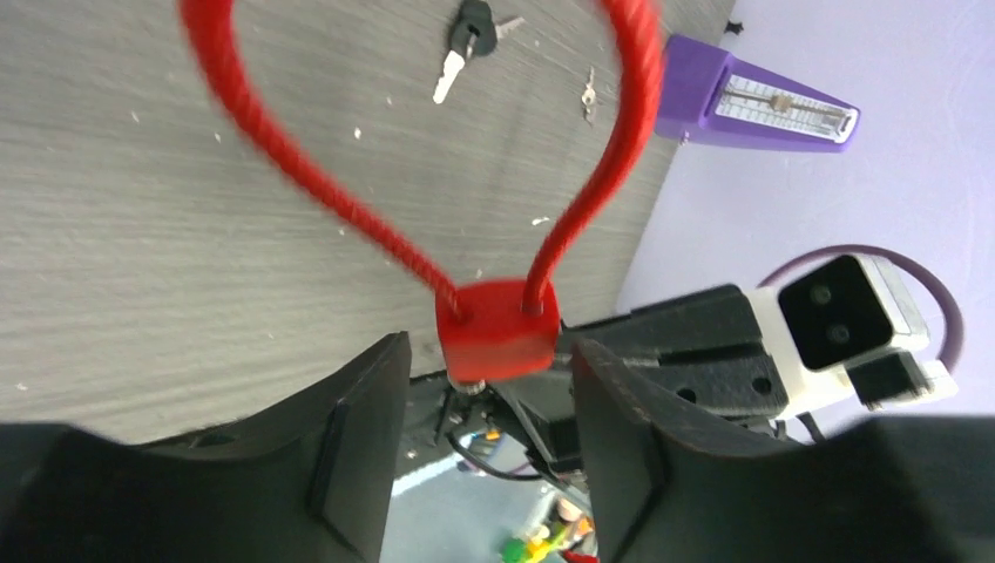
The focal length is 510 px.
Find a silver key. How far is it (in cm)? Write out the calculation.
Location: (454, 63)
Opposite edges: (435, 101), (459, 54)
Size in the image = sqrt((459 - 435)^2 + (101 - 54)^2) = 53 px
Physical size: about 3.4 cm
Depth = focal length * physical size / size in the image = 510 * 3.4 / 53 = 32.7 cm
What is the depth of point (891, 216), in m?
0.60
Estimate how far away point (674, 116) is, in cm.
55.3
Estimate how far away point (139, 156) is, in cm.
22.2
